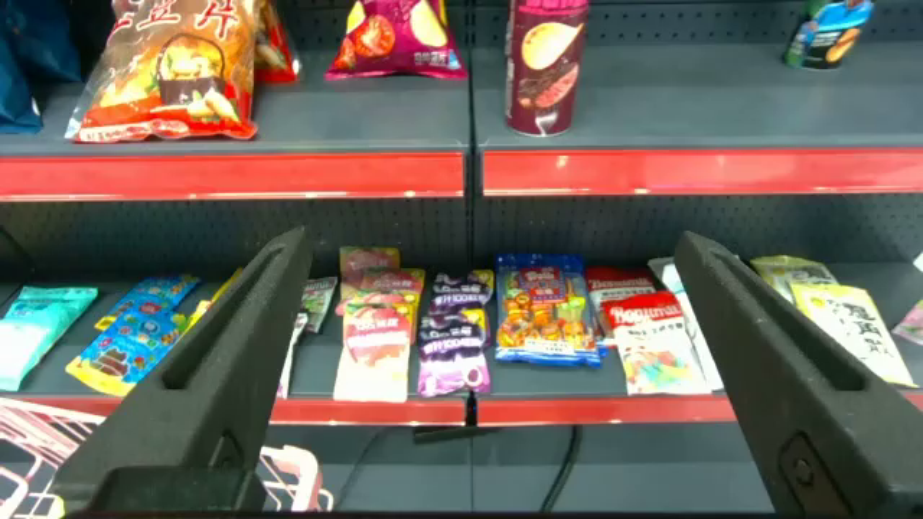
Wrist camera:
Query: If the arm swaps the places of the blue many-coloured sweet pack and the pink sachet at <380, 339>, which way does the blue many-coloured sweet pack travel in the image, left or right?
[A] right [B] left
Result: B
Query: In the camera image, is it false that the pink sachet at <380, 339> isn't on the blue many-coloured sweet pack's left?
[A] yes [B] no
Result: A
